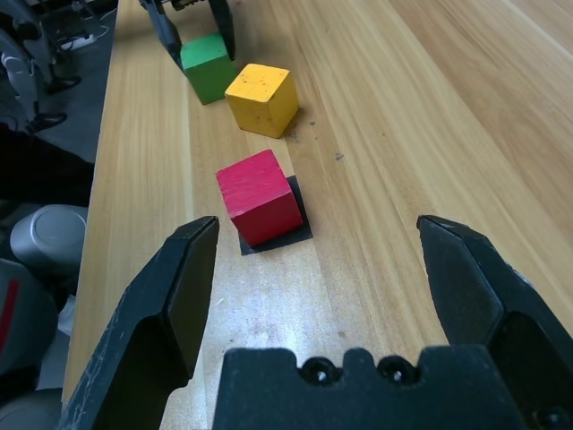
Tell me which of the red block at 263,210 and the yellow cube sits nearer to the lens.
The red block
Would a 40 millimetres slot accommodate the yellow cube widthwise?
No
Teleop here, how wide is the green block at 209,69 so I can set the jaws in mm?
41 millimetres
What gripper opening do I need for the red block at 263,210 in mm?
40 millimetres
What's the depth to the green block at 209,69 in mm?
310 millimetres
